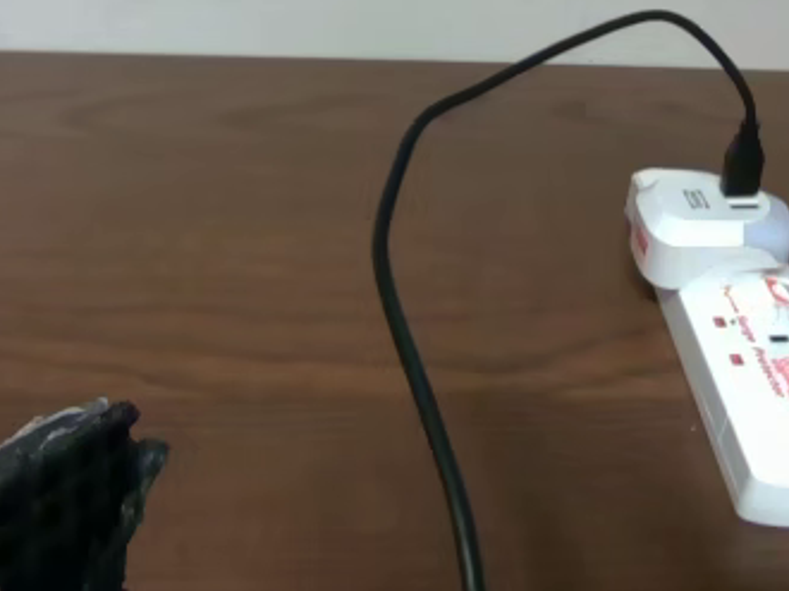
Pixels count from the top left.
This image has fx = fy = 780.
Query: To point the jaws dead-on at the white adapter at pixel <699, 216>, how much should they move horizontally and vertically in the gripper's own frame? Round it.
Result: 9 centimetres right, 9 centimetres down
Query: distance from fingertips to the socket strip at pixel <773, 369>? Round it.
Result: 23 centimetres
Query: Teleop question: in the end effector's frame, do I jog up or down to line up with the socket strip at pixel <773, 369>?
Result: down
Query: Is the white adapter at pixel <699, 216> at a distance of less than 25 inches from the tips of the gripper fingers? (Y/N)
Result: Y
